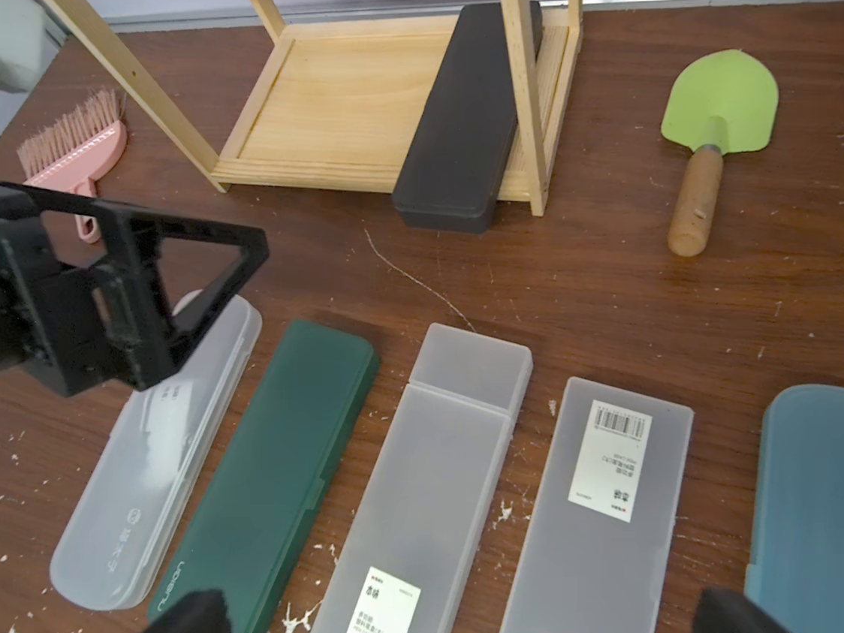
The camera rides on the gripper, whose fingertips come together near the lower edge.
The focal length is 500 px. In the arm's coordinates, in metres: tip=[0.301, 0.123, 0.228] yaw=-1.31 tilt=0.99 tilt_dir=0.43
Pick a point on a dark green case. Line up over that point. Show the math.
Dark green case: pixel (255, 514)
Spot straight below the gripper: (537, 631)
Offset right in the image ≈ -0.172 m
Offset up in the image ≈ 0.059 m
Image right, in the arm's axes = (cos(yaw), sin(yaw)) = (cos(-1.31), sin(-1.31)) = (0.258, -0.966)
Image up, in the arm's axes = (-sin(yaw), cos(yaw)) = (0.966, 0.258)
Move = offset right · image right + offset up · image up = -0.172 · (0.258, -0.966) + 0.059 · (0.966, 0.258) = (0.013, 0.181) m
New position = tip + move = (0.301, 0.123) + (0.013, 0.181) = (0.314, 0.304) m
Distance to move = √(0.013² + 0.181²) = 0.181 m
Lined up already (within 0.02 m)? 0.181 ≥ 0.02, so no
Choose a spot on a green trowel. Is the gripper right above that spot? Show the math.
Green trowel: pixel (721, 111)
Spot straight below the gripper: (537, 631)
Offset right in the image ≈ 0.160 m
Offset up in the image ≈ 0.316 m
Image right, in the arm's axes = (cos(yaw), sin(yaw)) = (cos(-1.31), sin(-1.31)) = (0.258, -0.966)
Image up, in the arm's axes = (-sin(yaw), cos(yaw)) = (0.966, 0.258)
Move = offset right · image right + offset up · image up = 0.160 · (0.258, -0.966) + 0.316 · (0.966, 0.258) = (0.347, -0.073) m
New position = tip + move = (0.301, 0.123) + (0.347, -0.073) = (0.648, 0.050) m
Distance to move = √(0.347² + (-0.073)²) = 0.355 m
Lined up (within 0.02 m)? 0.355 ≥ 0.02, so no
